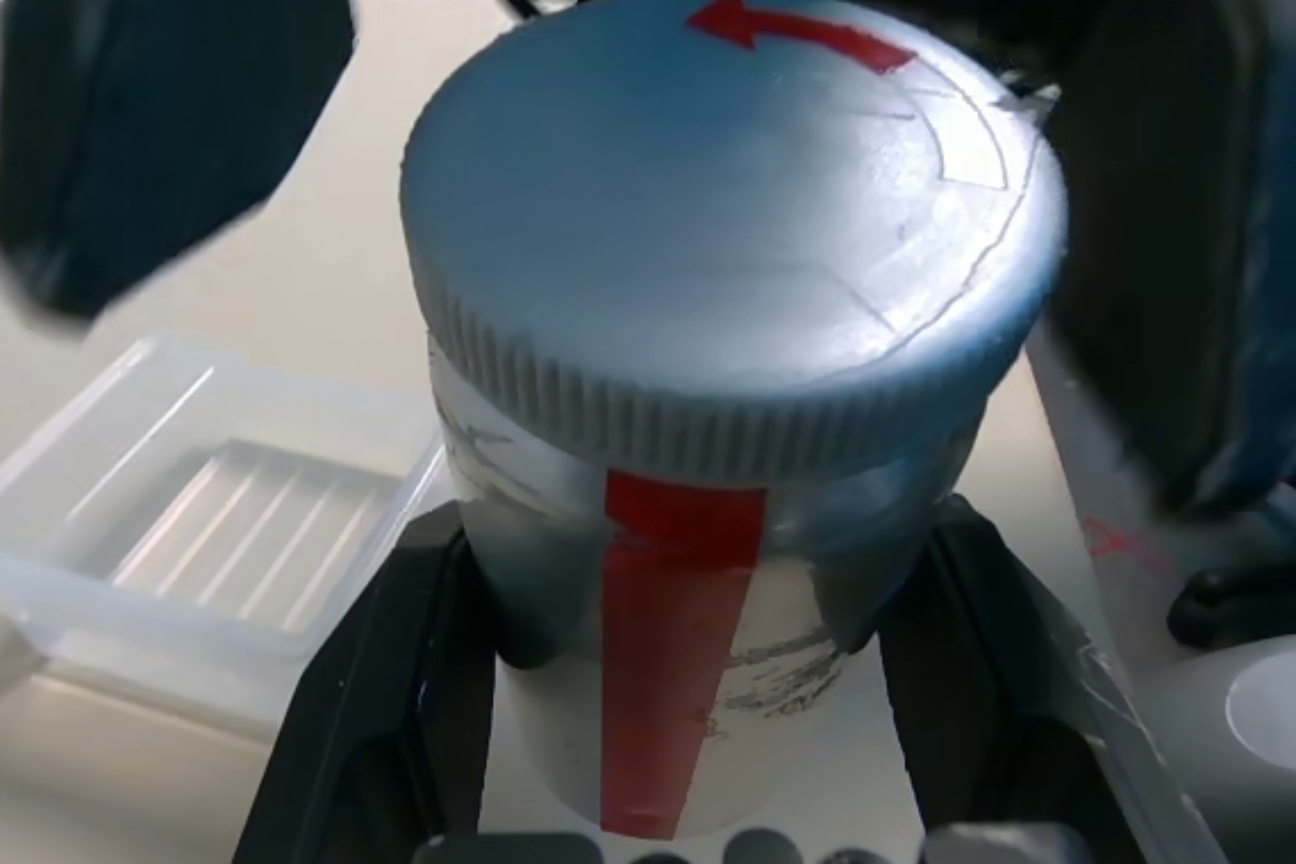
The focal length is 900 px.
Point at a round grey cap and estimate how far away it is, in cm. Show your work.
Location: (737, 235)
Opposite edges: (405, 221), (1059, 252)
Size in the image = sqrt((1059 - 405)^2 + (252 - 221)^2) = 655 px
Physical size ≈ 4.8 cm
Distance = focal length * physical size / size in the image = 900 * 4.8 / 655 = 6.6 cm
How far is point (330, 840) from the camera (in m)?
0.07
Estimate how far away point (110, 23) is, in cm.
6.8
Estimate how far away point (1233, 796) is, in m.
0.39
